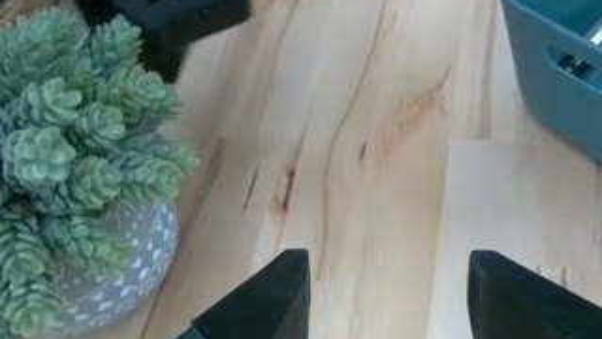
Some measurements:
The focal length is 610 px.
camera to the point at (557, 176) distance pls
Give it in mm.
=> roughly 280 mm
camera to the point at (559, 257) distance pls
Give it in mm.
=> roughly 255 mm
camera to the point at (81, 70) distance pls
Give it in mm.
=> roughly 239 mm
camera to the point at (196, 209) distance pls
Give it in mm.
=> roughly 323 mm
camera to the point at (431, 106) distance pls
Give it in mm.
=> roughly 327 mm
